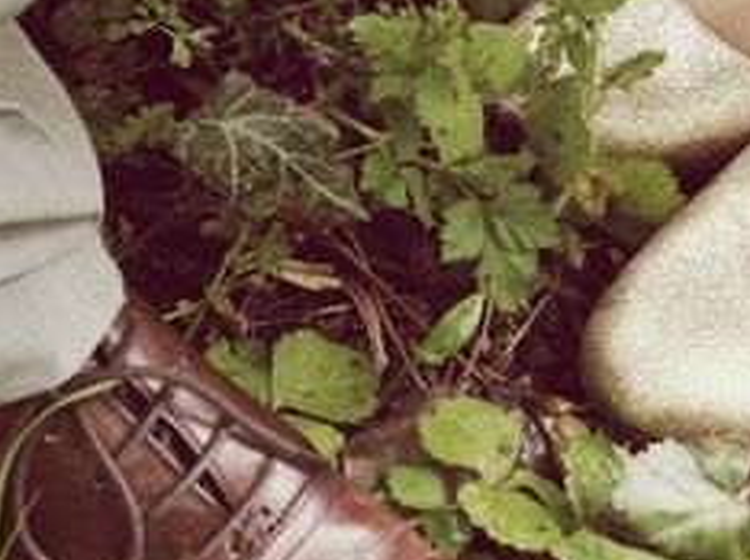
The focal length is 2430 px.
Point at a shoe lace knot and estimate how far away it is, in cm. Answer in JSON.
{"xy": [143, 474], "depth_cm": 56.5}
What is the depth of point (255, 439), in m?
0.582
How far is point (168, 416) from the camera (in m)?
0.567
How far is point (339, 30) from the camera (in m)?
0.683
